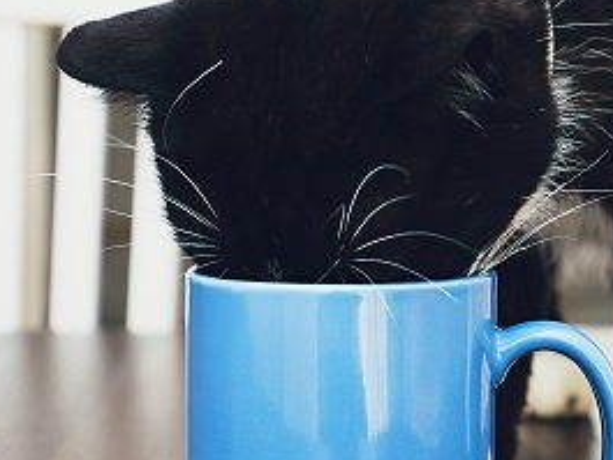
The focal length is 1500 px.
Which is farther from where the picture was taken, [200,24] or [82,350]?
[82,350]

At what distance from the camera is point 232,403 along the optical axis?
1.47 feet

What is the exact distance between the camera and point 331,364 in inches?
17.1

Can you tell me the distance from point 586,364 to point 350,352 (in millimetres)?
82

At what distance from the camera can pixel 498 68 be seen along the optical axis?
573mm

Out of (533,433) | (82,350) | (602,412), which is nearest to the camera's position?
(602,412)

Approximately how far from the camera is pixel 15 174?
1.21 meters

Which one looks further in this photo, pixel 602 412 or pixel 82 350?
pixel 82 350

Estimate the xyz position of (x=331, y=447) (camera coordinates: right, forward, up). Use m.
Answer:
(0.01, 0.44, -0.06)

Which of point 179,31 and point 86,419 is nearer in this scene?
point 179,31

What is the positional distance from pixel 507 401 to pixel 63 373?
35 centimetres

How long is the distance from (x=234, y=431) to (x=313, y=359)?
36 millimetres

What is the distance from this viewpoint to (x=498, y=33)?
54 cm

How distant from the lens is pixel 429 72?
0.51m

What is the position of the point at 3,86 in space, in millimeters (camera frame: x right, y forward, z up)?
(-246, 1223, 117)

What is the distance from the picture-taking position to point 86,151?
1.18m

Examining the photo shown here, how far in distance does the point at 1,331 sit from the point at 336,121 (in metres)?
0.62

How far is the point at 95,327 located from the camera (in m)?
1.19

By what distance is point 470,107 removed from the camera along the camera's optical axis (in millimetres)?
568

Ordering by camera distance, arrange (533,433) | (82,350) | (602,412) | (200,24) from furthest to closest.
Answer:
(82,350) → (533,433) → (200,24) → (602,412)

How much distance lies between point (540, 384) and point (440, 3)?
1.13 ft

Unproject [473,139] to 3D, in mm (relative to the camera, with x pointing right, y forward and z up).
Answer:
(64, 575, 35)

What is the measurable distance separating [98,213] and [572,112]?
1.95 ft
